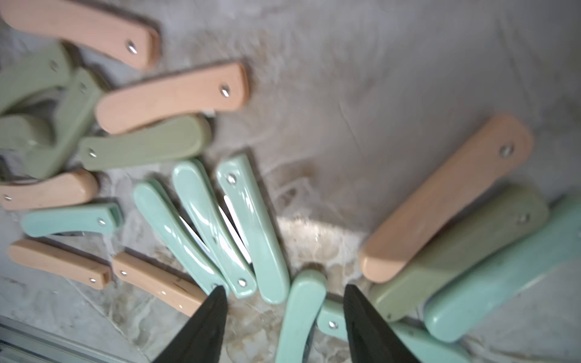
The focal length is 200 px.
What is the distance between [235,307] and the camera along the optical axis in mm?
161

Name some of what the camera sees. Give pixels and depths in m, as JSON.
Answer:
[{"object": "teal knife", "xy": [303, 310], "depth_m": 0.138}]

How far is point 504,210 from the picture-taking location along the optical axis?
0.097 m

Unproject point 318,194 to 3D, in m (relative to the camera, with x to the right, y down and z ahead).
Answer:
(0.020, 0.008, 0.123)

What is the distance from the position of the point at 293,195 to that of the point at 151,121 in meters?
0.094

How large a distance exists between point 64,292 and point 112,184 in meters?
0.141

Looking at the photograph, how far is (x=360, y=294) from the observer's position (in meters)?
0.085

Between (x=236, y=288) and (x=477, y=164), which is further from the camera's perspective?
(x=236, y=288)

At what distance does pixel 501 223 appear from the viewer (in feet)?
0.324

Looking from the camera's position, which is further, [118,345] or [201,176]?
[118,345]

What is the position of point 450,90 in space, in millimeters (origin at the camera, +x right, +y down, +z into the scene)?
(78, -39, 96)

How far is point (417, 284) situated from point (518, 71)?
107 mm

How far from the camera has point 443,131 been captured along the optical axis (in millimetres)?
101

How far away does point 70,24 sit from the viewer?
114mm

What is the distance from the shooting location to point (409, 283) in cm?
11.6

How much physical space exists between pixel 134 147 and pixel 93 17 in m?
0.066

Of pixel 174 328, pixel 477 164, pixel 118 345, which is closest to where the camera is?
pixel 477 164

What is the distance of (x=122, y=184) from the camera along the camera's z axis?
0.490 ft
